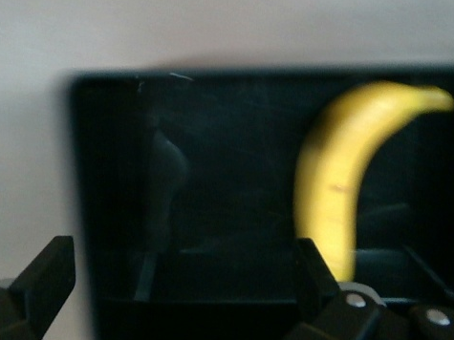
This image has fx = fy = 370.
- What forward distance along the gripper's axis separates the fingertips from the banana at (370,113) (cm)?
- About 11.4 cm
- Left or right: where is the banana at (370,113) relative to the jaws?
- Right
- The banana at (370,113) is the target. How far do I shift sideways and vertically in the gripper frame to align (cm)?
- 13.1 cm right / 5.6 cm up
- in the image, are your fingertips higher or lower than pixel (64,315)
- Higher
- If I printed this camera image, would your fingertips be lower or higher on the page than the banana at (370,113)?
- Lower
